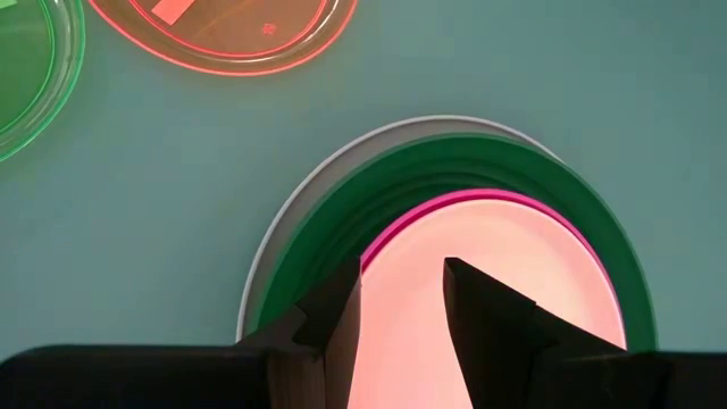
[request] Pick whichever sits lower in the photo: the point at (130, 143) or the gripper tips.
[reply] In the photo, the gripper tips appear lower than the point at (130, 143).
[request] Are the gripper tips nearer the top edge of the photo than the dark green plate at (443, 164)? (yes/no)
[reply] No.
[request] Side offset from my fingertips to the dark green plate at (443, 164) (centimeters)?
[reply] 3.3 centimeters to the right, approximately.
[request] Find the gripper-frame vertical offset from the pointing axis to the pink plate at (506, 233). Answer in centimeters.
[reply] It's 3.2 centimeters down in the gripper's frame.
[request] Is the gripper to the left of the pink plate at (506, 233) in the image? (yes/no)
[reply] yes
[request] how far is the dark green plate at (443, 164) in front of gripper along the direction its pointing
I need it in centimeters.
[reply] 10.9 centimeters forward.
